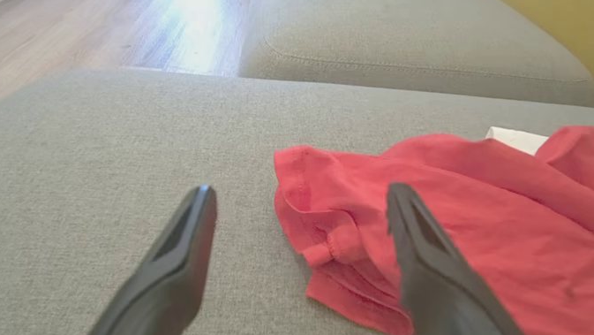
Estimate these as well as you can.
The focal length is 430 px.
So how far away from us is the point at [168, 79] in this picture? 44.6 centimeters
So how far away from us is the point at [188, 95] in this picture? 41.2 centimeters
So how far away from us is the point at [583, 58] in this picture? 75.2 centimeters
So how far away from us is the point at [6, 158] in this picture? 31.4 centimeters
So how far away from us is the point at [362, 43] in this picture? 63.6 centimeters
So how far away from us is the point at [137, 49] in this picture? 139.7 centimeters
